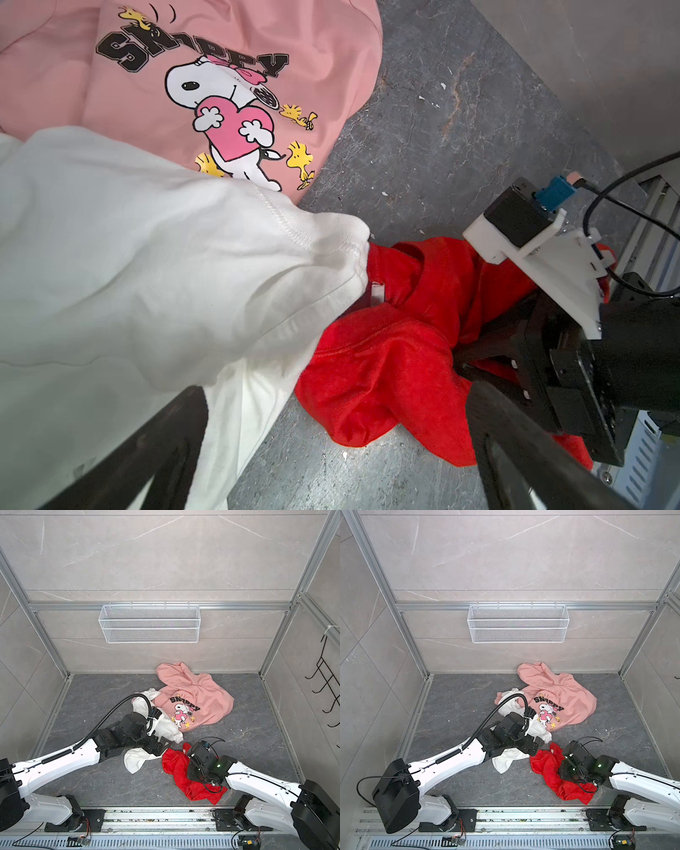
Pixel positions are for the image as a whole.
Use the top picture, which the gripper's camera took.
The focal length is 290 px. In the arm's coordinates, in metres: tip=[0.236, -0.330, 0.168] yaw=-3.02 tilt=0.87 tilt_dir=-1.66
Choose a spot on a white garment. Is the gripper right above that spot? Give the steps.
White garment: pixel (107, 264)
Where the gripper would land: (293, 385)
Offset right in the picture ≈ -0.105 m
Offset up in the picture ≈ 0.057 m
Picture right, in the arm's axes = (cos(yaw), sin(yaw)) = (cos(-3.02), sin(-3.02)) = (-0.993, -0.121)
Picture up, in the arm's axes = (-sin(yaw), cos(yaw)) = (0.121, -0.993)
Move = offset right × picture right + offset up × picture up = -0.105 × (-0.993, -0.121) + 0.057 × (0.121, -0.993) = (0.111, -0.044) m
Goal = tip + move = (0.236, -0.330) + (0.111, -0.044) = (0.347, -0.374) m
Length of the move = √(0.111² + (-0.044)²) = 0.119 m
Lined up (within 0.02 m)? 0.119 ≥ 0.02, so no
